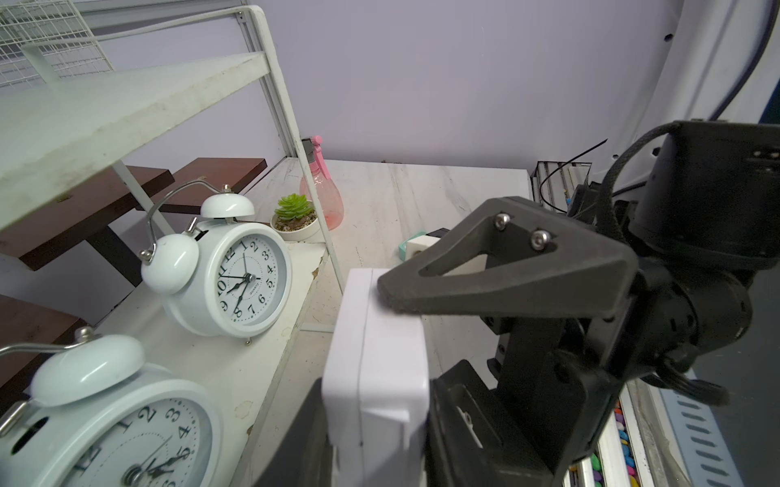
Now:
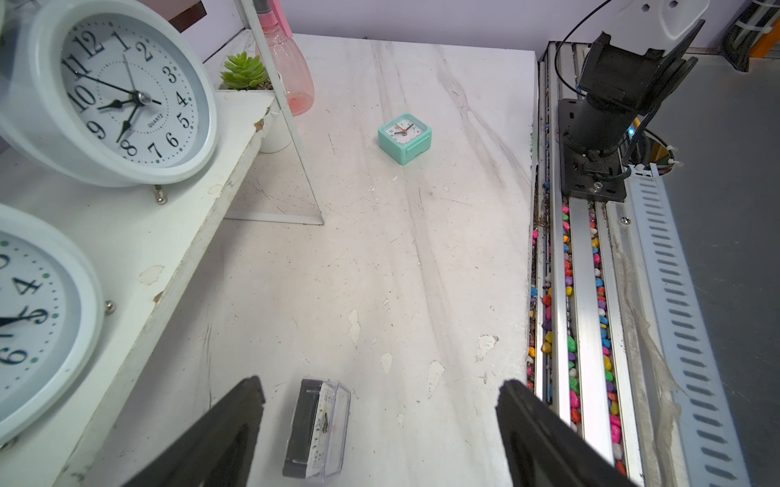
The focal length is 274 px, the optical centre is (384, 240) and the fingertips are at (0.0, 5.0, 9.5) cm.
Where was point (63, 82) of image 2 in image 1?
[216, 285]
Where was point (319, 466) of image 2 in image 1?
out of view
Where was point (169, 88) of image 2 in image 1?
[264, 264]
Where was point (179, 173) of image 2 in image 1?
[266, 325]
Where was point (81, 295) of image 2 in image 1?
[212, 436]
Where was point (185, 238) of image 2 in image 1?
[267, 376]
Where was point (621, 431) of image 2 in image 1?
out of view
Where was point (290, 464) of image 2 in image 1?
out of view
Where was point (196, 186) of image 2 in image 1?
[272, 328]
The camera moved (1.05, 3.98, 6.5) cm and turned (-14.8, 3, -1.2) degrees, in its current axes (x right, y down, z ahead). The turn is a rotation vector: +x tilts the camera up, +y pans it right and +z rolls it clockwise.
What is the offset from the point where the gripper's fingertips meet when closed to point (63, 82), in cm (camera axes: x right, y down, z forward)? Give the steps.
Match in image 1: (216, 285)
Lens distortion: small
Without the rotation = (216, 285) rotated by (14.8, -3, 1.2) degrees = (197, 210)
Shift in x = 197 − 63 = 134 px
Pixels from centre = 197 − 384 = -187 px
Depth = (focal length × move right − pixels from centre × move ahead) ÷ shift = (274 × 1.05 − (-187) × 6.5) ÷ 134 = (287.7 − (-1215.5)) ÷ 134 = 1503.2 ÷ 134 = 11.2 cm
Right of the camera ≈ -13.2 cm
Down from the camera ≈ -6.0 cm
Offset = (right, down, depth) − fingertips = (-13.2, -6.0, 11.2) − (0.0, 5.0, 9.5) = (-13.2, -11.0, 1.7) cm
Between the fingers? no
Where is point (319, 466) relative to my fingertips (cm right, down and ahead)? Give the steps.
Match in image 1: out of view, so can't triangulate
Depth by eye ≈ 18.8 cm
Right of the camera ≈ -4.4 cm
Down from the camera ≈ 14.6 cm
Offset = (right, down, depth) − fingertips = (-4.4, 14.6, 18.8) − (0.0, 5.0, 9.5) = (-4.4, 9.6, 9.3) cm
Between the fingers? no
